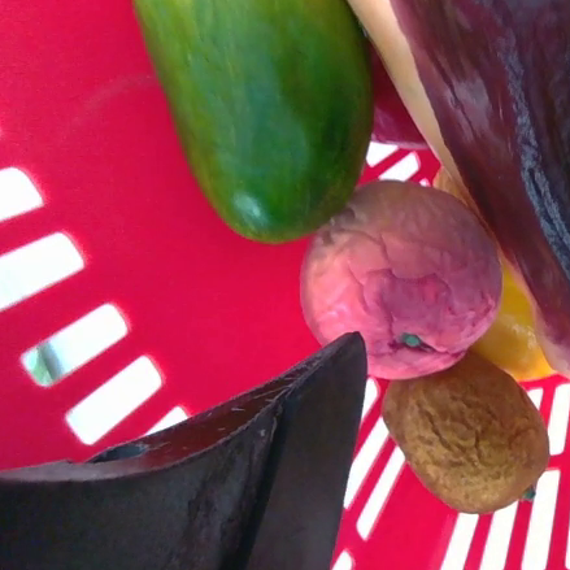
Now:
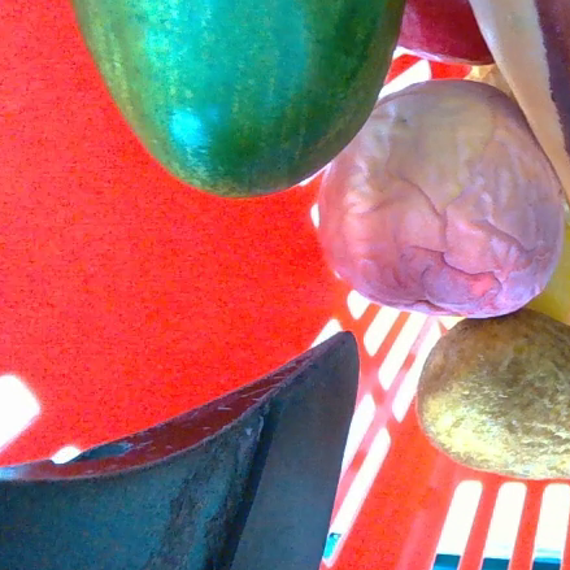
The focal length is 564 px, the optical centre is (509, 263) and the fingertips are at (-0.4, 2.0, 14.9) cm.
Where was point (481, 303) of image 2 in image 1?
[439, 310]
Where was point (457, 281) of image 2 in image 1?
[410, 290]
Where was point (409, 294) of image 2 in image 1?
[378, 315]
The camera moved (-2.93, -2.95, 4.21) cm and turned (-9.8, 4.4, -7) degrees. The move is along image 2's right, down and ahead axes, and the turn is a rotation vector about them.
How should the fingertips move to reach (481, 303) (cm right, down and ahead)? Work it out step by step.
Same point in image 1: (439, 310)
Lens distortion: small
With the camera's turn undone = (439, 310) rotated by (9.8, -4.4, 7) degrees = (395, 202)
Shift in y = 202 - 303 = -101 px
Pixels from centre = 202 - 263 = -61 px
Depth = (focal length * move down - pixels from centre * move ahead) / shift = (564 * (-2.95) - (-61) * 4.21) / (-101) = (-1663.8 - (-256.81)) / (-101) = -1406.99 / (-101) = 13.9 cm
Right of the camera = (x - centre x) * depth / focal length = (481 - 509) * 13.9 / 564 = -0.7 cm
Down from the camera = (y - centre y) * depth / focal length = (303 - 263) * 13.9 / 564 = 1.0 cm
Offset = (right, down, depth) - fingertips = (-0.7, 1.0, 13.9) - (-0.4, 2.0, 14.9) = (-0.3, -1.0, -1.0) cm
If I closed now, would that point be between the fingertips? maybe
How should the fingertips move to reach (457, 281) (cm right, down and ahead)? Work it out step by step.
Same point in image 1: (410, 290)
Lens distortion: small
With the camera's turn undone = (410, 290) rotated by (9.8, -4.4, 7) degrees = (367, 178)
Shift in y = 178 - 281 = -103 px
Pixels from centre = 178 - 263 = -85 px
Depth = (focal length * move down - pixels from centre * move ahead) / shift = (564 * (-2.95) - (-85) * 4.21) / (-103) = (-1663.8 - (-357.85)) / (-103) = -1305.95 / (-103) = 12.7 cm
Right of the camera = (x - centre x) * depth / focal length = (457 - 509) * 12.7 / 564 = -1.2 cm
Down from the camera = (y - centre y) * depth / focal length = (281 - 263) * 12.7 / 564 = 0.4 cm
Offset = (right, down, depth) - fingertips = (-1.2, 0.4, 12.7) - (-0.4, 2.0, 14.9) = (-0.8, -1.6, -2.2) cm
If I closed now, would that point be between the fingertips? no
